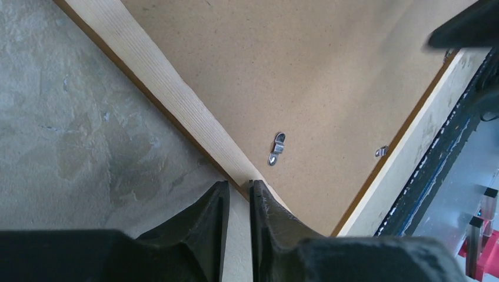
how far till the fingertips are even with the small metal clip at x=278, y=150 About 31 millimeters, forward only.
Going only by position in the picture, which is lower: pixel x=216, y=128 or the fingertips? The fingertips are lower in the picture.
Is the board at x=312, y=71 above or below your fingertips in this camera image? In the camera image, the board at x=312, y=71 is above the fingertips.
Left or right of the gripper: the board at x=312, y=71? right
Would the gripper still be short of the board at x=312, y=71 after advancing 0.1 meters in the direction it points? no
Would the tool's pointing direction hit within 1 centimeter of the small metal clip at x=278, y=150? no
